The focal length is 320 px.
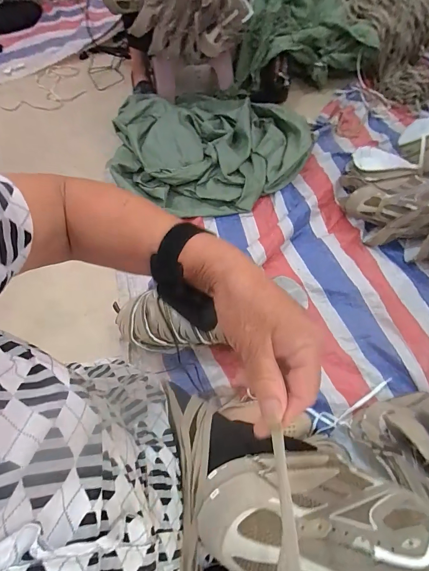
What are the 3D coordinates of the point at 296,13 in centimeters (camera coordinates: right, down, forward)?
(29.1, -96.9, 118.9)

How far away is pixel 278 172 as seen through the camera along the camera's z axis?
1041mm

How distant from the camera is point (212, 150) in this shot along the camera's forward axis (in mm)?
1071

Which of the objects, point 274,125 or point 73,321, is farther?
point 274,125

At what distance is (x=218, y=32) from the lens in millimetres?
1054

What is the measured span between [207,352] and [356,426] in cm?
36.8

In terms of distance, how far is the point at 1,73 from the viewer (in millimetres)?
1478

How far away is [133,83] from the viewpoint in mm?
1330

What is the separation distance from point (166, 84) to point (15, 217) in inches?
49.53

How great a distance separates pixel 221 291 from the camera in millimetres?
238

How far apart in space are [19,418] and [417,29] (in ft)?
5.474

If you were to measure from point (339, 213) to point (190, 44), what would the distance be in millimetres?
716

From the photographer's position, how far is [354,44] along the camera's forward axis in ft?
4.001

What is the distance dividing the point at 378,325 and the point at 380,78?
42.11 inches

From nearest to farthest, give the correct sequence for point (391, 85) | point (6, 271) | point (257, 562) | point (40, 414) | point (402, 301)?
point (40, 414) < point (6, 271) < point (257, 562) < point (402, 301) < point (391, 85)

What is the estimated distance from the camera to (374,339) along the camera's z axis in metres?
0.805

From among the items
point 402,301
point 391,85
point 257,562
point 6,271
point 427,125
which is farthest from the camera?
point 391,85

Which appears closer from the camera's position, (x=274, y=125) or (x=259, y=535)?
(x=259, y=535)

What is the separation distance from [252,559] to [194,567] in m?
0.063

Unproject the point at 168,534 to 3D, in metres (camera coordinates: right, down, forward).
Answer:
(-0.043, 0.230, 0.284)

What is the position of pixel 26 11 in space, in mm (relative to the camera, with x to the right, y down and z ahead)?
(-930, -1347, 1628)

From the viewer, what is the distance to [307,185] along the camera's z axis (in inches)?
42.23
